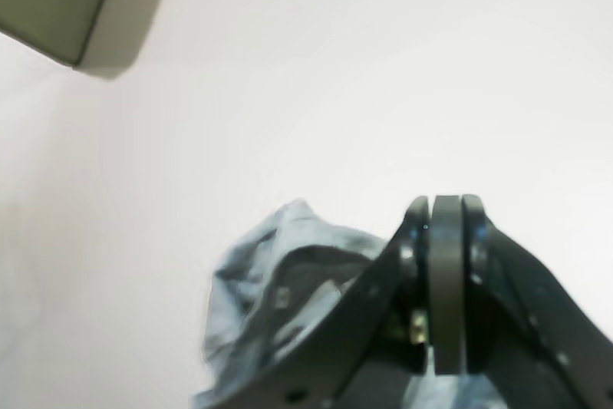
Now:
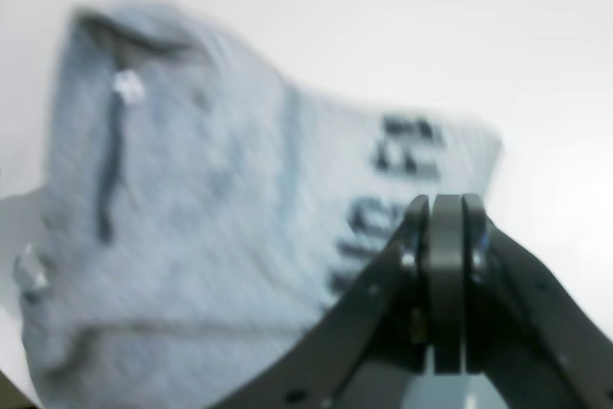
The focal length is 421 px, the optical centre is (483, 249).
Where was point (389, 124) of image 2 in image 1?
hidden
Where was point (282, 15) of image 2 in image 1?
[339, 223]
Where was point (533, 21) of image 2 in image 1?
[533, 165]
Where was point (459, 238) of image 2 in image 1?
on the gripper
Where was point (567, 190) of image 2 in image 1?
[610, 288]
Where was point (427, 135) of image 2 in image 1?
hidden
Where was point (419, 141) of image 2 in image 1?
hidden
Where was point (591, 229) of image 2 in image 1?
out of view
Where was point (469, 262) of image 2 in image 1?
on the gripper
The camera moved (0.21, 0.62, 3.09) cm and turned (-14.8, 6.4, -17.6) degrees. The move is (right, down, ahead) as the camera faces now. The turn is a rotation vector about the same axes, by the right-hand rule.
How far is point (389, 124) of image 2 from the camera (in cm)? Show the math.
Match in image 1: hidden, so can't triangulate
Estimated depth ≈ 21.8 cm
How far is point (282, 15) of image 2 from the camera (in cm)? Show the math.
Match in image 1: (339, 223)
Lens distortion: small
Without the rotation = (339, 223) rotated by (14.8, -6.4, 17.6) degrees = (307, 51)
Parallax in y = 51 - 15 = 36 px
Pixels from centre = 51 - 249 = -198 px
Depth = (focal length × move down - pixels from centre × move ahead) / parallax = (421 × 0.62 - (-198) × 3.09) / 36 = (261.02 - (-611.82)) / 36 = 872.84 / 36 = 24.2 cm
